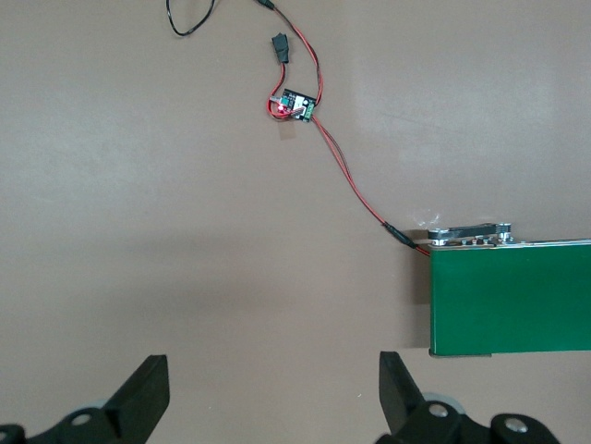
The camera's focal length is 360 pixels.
Tell me the distance from the viewpoint to point <367, 317>. 56.3 centimeters
What is the distance between the camera and point <303, 29>? 50.9 centimeters
I want to know how far point <403, 302> is from the camera. 55.7 centimeters
Can you measure point <46, 165> to point <500, 56>? 69.5 centimeters
Tell me the distance from the viewpoint to point <343, 307>. 56.2 centimeters
20 centimeters: is point <46, 165> farther than that from the camera? (Y/N) Y
